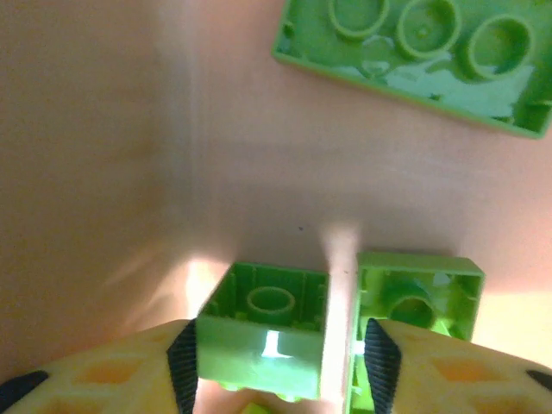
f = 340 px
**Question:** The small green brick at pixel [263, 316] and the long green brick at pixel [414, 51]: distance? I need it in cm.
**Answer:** 7.6

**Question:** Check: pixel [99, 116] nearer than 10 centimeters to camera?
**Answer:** yes

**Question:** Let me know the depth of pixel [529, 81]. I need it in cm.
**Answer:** 8.2

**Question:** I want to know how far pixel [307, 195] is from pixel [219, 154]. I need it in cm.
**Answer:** 2.9

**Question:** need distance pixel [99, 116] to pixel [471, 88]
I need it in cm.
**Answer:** 9.0

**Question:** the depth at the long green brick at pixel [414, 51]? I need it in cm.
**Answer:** 8.0

